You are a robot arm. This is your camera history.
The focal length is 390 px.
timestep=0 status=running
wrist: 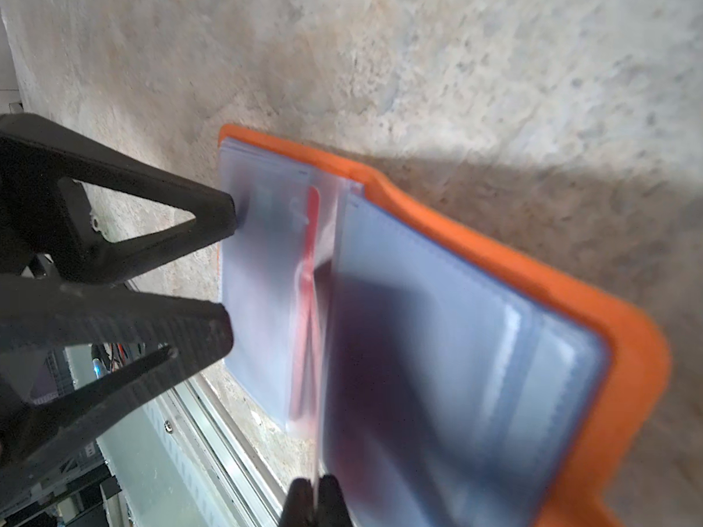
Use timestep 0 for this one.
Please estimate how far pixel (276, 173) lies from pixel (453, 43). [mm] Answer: Approx. 63 millimetres.
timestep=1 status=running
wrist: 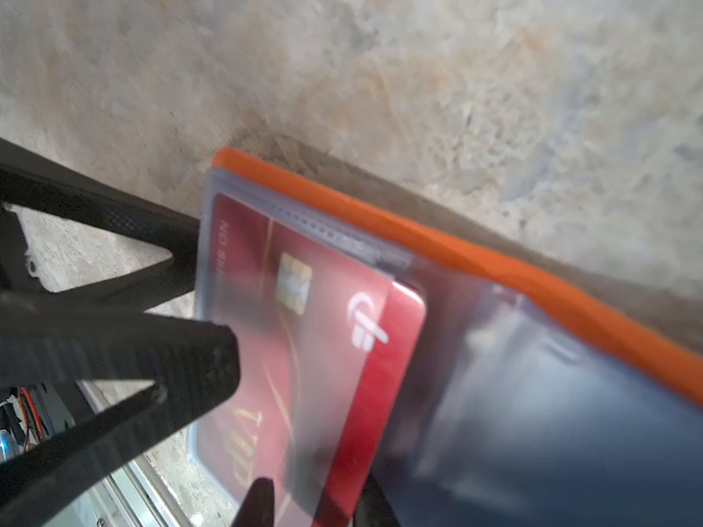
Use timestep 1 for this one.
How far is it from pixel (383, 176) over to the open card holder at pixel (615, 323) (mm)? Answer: Approx. 46 millimetres.
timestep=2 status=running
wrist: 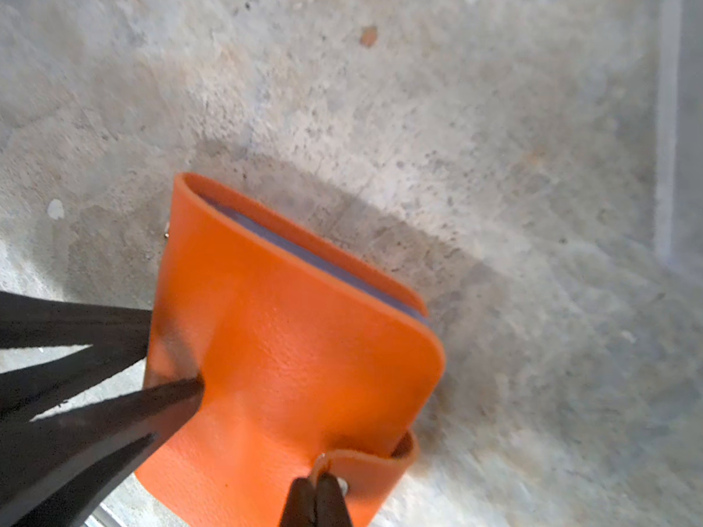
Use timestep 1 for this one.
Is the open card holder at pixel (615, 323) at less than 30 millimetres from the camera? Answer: No.
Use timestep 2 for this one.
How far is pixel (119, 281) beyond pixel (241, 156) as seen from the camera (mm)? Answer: Approx. 27 millimetres.
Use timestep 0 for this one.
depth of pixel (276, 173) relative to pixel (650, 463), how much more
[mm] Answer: Approx. 45 millimetres.
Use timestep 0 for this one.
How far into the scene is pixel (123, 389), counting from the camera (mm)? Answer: Approx. 95 millimetres.
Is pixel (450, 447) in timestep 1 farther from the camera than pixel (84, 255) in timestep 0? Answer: No.
